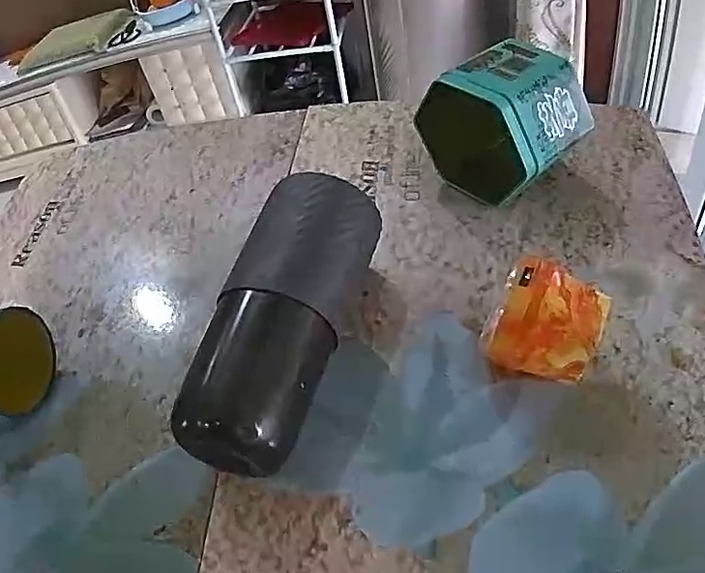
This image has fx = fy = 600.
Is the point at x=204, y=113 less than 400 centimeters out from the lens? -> Yep
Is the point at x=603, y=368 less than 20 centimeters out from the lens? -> Nope
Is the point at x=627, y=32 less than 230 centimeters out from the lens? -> Yep
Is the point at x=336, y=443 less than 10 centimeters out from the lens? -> Nope
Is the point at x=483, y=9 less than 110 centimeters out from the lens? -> Nope
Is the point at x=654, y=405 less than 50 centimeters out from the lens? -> Yep
